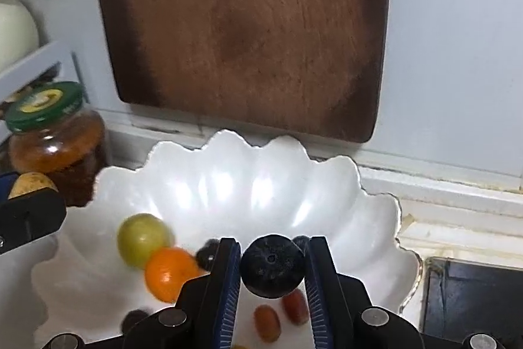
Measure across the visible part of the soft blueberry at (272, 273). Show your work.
True size: about 2.2 cm
Edges: (272, 234), (272, 298)
Apparent size = 298 - 234 = 64 px
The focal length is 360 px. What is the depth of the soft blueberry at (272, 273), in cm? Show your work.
Depth = focal length * true size / apparent size = 360 * 2.2 / 64 = 12.4 cm
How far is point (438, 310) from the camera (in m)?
0.253
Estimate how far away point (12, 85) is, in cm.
30.4
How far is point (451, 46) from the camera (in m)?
0.254
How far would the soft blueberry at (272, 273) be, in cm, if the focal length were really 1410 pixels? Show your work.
Depth = focal length * true size / apparent size = 1410 * 2.2 / 64 = 48.5 cm
